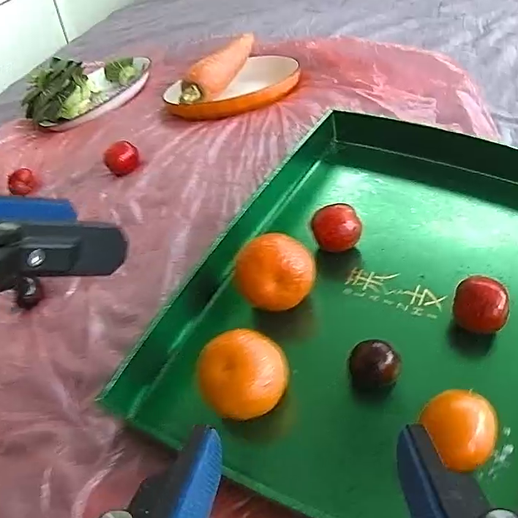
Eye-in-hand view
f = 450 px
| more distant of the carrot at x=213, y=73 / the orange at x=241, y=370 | carrot |
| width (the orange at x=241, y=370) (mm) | 45 |
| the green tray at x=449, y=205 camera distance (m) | 0.321 |
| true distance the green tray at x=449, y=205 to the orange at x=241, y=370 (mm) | 207 |
